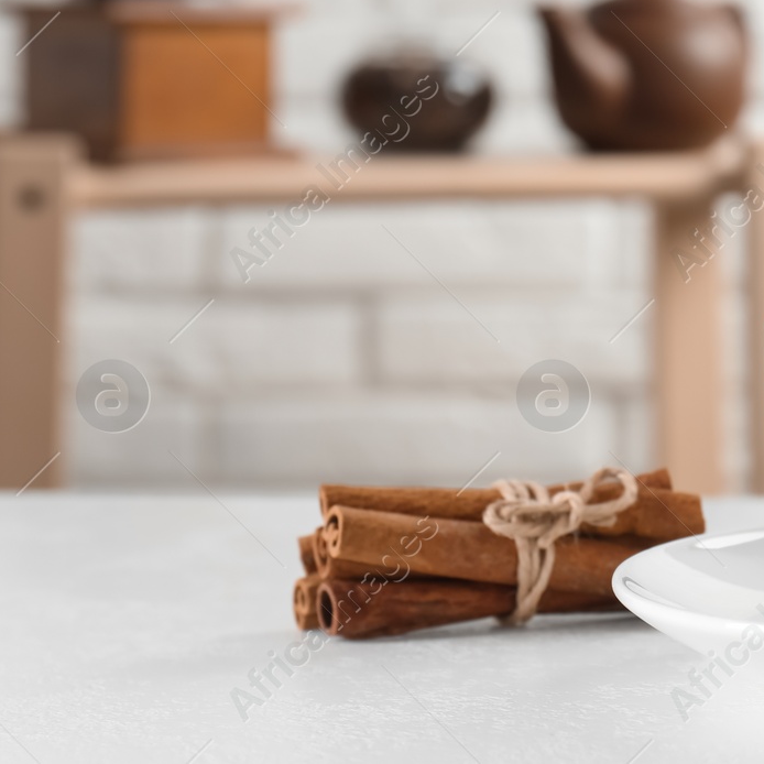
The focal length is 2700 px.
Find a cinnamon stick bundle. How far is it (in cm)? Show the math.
Location: (465, 555)
Opposite edges: (295, 584), (704, 523)
Size in the image = sqrt((704 - 295)**2 + (584 - 523)**2) = 414 px
Actual size ~ 8.2 cm
Depth = focal length * actual size / size in the image = 2700 * 8.2 / 414 = 53.5 cm
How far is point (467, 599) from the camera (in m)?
0.534
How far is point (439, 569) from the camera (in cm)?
52.9
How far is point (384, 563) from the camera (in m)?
0.530
